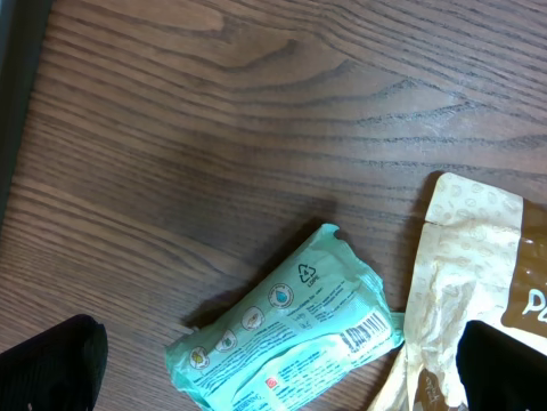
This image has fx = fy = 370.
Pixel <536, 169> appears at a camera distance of 189 mm.
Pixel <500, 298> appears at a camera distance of 169 mm.
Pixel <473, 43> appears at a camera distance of 181 mm.
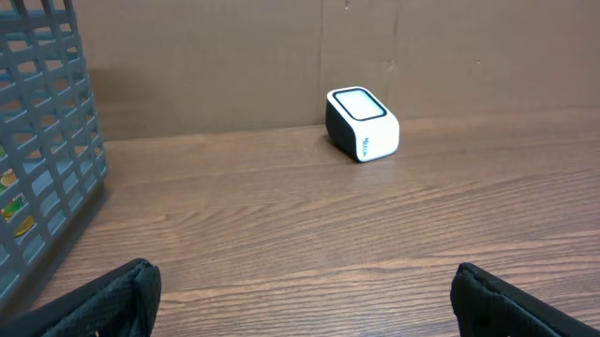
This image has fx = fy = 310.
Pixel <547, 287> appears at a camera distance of 289 mm.
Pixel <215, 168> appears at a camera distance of 488 mm.
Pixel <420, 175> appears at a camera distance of 464 mm.
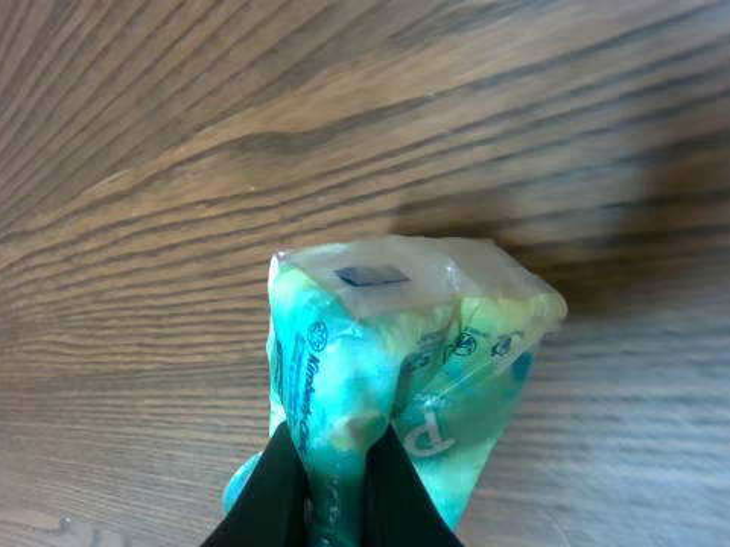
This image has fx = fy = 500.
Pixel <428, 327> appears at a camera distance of 78 mm.
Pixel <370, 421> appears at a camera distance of 72 mm.
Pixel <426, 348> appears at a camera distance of 81 mm.
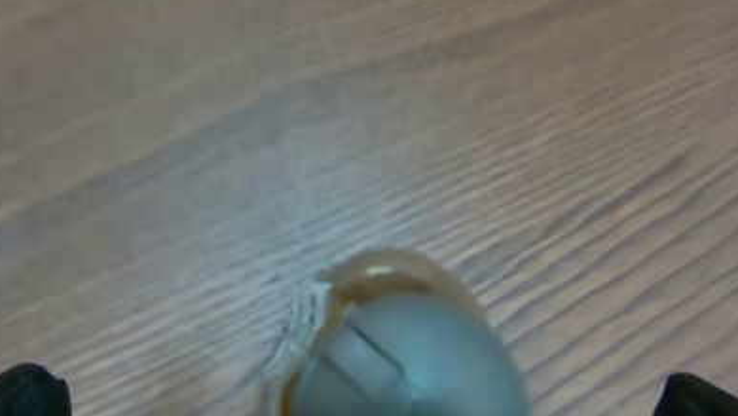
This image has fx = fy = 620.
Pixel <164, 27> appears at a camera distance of 269 mm.
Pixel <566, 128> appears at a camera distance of 271 mm.
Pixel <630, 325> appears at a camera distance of 249 mm.
